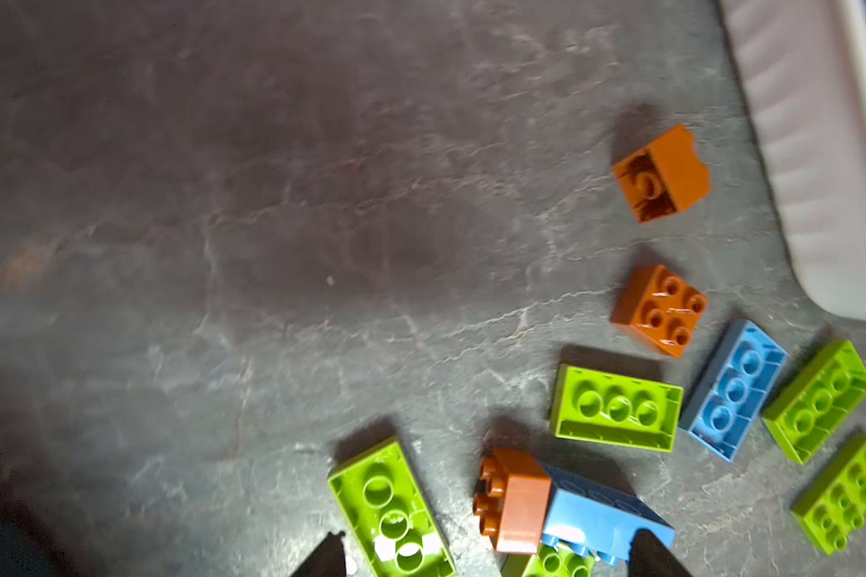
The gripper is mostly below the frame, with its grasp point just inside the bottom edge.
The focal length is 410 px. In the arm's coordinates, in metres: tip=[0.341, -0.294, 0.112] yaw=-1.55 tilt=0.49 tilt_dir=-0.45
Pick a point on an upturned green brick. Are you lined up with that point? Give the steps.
Upturned green brick: pixel (394, 520)
Where the gripper would land: (434, 432)
Gap right in the picture ~ -0.020 m
Gap up in the picture ~ -0.034 m
Picture right, in the arm's axes = (cos(yaw), sin(yaw)) = (cos(-1.55), sin(-1.55)) = (0.021, -1.000)
Picture up, in the arm's axes = (-sin(yaw), cos(yaw)) = (1.000, 0.021)
Move = gap right * picture right + gap up * picture up = -0.020 * (0.021, -1.000) + (-0.034) * (1.000, 0.021) = (-0.034, 0.019) m
Target = tip + move = (0.341, -0.294) + (-0.034, 0.019) = (0.307, -0.275) m
Length of the move = sqrt((-0.034)**2 + 0.019**2) = 0.039 m
Lined up (within 0.02 m)? 0.039 >= 0.02, so no
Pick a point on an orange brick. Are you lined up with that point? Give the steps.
Orange brick: pixel (519, 502)
Where the gripper would land: (434, 432)
Gap right in the picture ~ 0.032 m
Gap up in the picture ~ -0.022 m
Picture right, in the arm's axes = (cos(yaw), sin(yaw)) = (cos(-1.55), sin(-1.55)) = (0.021, -1.000)
Picture up, in the arm's axes = (-sin(yaw), cos(yaw)) = (1.000, 0.021)
Move = gap right * picture right + gap up * picture up = 0.032 * (0.021, -1.000) + (-0.022) * (1.000, 0.021) = (-0.021, -0.032) m
Target = tip + move = (0.341, -0.294) + (-0.021, -0.032) = (0.320, -0.326) m
Length of the move = sqrt((-0.021)**2 + (-0.032)**2) = 0.038 m
Lined up (within 0.02 m)? 0.038 >= 0.02, so no
